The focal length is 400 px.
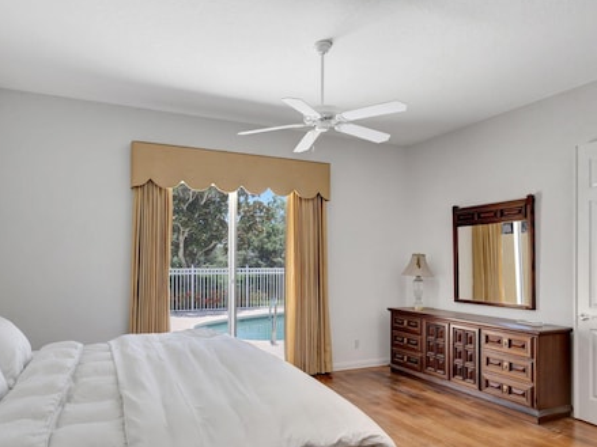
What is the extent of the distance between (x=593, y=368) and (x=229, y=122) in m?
3.94

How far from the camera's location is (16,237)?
128 inches

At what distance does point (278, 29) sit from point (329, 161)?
238 cm

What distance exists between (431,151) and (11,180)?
458cm

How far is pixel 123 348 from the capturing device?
231 cm

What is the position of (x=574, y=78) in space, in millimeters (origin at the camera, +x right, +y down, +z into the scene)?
(2189, -1158, 3608)

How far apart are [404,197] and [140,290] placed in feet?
11.5

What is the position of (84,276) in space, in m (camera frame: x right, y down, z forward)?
(-2.01, 0.50, 3.49)

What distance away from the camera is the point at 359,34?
9.12 feet

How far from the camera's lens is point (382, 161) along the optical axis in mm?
5320

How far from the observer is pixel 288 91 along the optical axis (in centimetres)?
365

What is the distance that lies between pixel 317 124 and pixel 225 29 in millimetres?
857

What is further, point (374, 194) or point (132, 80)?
point (374, 194)

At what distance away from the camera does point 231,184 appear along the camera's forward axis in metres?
4.20

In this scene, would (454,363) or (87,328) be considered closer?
(87,328)

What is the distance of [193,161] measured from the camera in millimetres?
4018

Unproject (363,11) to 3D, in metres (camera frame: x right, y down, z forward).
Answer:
(0.37, -1.26, 2.53)

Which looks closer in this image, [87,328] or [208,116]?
[87,328]

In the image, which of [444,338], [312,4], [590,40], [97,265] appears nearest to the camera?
[312,4]

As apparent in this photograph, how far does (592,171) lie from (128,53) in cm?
377

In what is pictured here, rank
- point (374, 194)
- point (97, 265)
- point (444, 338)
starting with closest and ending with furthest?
point (97, 265), point (444, 338), point (374, 194)

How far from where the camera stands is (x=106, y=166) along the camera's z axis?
367cm

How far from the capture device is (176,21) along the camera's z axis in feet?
8.22
